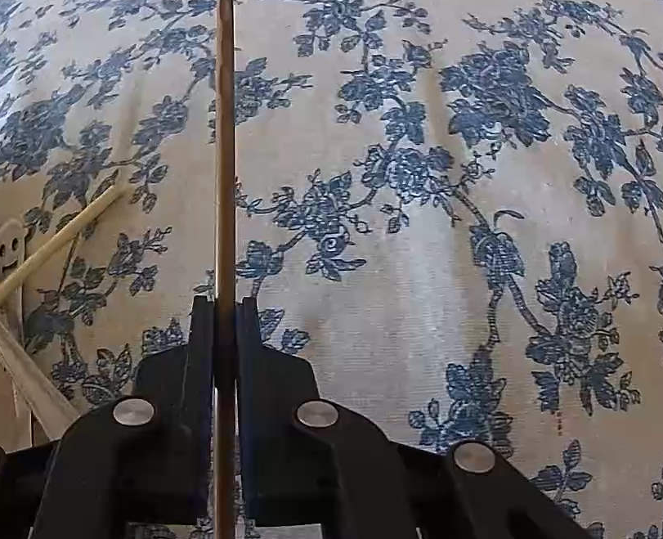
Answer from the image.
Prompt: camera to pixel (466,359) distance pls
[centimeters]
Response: 15.0

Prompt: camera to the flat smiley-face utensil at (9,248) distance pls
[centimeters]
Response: 18.4

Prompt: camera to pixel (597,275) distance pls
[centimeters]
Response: 15.8

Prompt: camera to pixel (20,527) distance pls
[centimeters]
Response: 6.2

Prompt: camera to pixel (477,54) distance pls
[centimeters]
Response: 21.9

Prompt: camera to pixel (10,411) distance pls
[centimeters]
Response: 14.8

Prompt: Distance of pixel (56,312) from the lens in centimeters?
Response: 16.8

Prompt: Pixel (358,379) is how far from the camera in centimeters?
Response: 15.1

